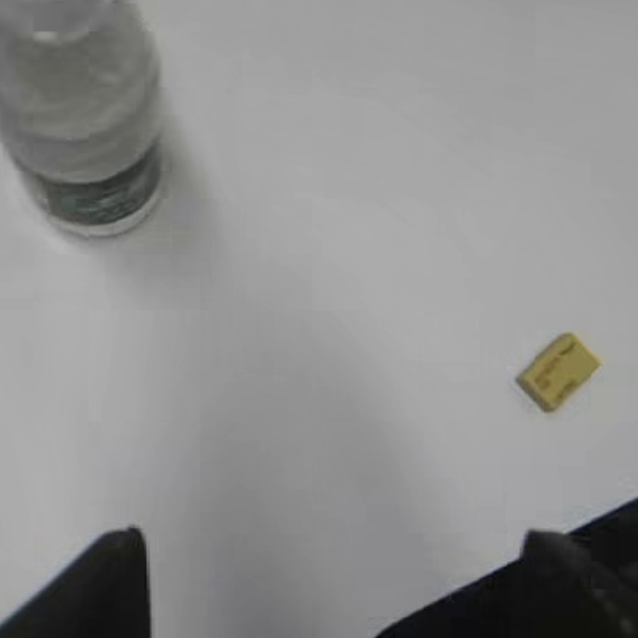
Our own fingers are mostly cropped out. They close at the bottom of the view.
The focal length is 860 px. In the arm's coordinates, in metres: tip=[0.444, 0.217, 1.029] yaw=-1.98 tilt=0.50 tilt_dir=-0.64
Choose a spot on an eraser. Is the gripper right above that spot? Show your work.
Eraser: at (558, 370)
Going straight down, the gripper lands at: (245, 513)
Offset right in the image ~ 0.139 m
Offset up in the image ~ 0.065 m
Image right, in the arm's axes = (cos(yaw), sin(yaw)) = (cos(-1.98), sin(-1.98)) = (-0.398, -0.917)
Image up, in the arm's axes = (-sin(yaw), cos(yaw)) = (0.917, -0.398)
Move = offset right * image right + offset up * image up = 0.139 * (-0.398, -0.917) + 0.065 * (0.917, -0.398) = (0.004, -0.153) m
Goal = tip + move = (0.444, 0.217) + (0.004, -0.153) = (0.448, 0.064) m
Distance to move = sqrt(0.004**2 + (-0.153)**2) = 0.153 m
Lined up (within 0.02 m)? 0.153 >= 0.02, so no
